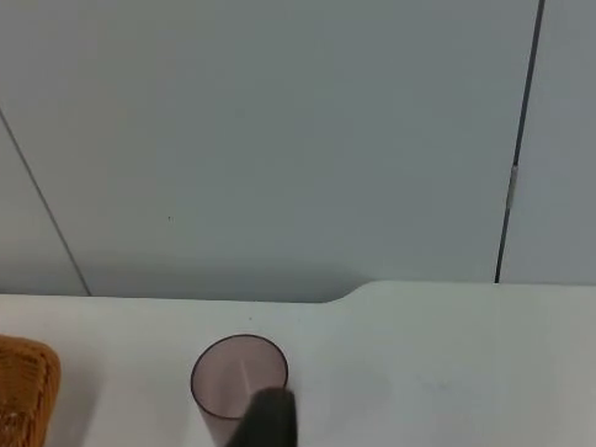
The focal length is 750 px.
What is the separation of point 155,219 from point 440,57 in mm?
301

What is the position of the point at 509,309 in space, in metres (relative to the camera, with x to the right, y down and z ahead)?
(0.190, 0.078, 0.671)

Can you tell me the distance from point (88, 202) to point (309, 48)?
26.7 centimetres

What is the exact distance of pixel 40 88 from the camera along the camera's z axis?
581 mm

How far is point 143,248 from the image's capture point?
71.6 centimetres

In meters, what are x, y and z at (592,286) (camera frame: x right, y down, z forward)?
(0.268, 0.057, 0.680)

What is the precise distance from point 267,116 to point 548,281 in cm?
30.5

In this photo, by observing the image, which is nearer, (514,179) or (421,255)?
(514,179)

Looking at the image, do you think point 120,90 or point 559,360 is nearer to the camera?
point 120,90

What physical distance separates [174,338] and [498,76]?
366mm

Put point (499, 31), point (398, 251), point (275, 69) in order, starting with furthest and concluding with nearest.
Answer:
point (398, 251), point (275, 69), point (499, 31)

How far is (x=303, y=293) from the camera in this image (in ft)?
2.428

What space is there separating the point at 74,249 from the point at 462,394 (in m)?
0.386

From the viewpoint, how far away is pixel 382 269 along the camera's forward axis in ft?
2.289

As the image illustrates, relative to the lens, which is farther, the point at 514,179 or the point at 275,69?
the point at 514,179

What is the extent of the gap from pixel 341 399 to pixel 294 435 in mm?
538

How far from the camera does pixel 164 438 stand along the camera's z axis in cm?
61.4

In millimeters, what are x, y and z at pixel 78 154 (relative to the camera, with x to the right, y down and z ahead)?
(-182, -57, 631)

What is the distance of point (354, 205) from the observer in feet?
2.090

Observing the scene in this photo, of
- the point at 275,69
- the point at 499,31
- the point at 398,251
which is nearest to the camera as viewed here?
the point at 499,31

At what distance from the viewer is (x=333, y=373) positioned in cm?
64.2

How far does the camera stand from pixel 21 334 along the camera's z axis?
27.94 inches

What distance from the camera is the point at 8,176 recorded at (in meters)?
0.662
